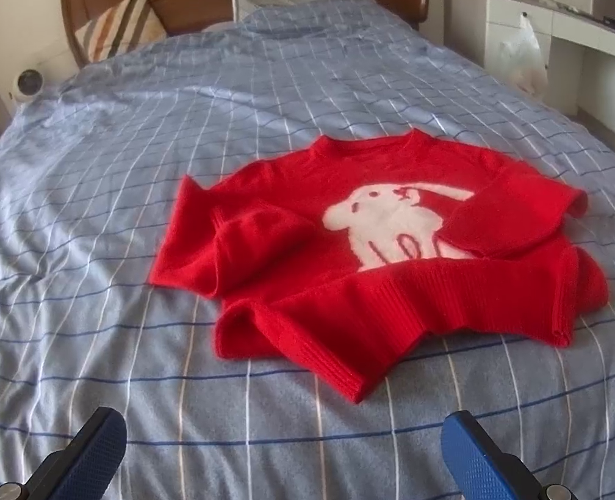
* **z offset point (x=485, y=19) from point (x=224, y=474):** 116 centimetres
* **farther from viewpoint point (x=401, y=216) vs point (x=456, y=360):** Point (x=401, y=216)
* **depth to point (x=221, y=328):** 26 centimetres
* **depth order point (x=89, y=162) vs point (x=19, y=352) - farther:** Point (x=89, y=162)
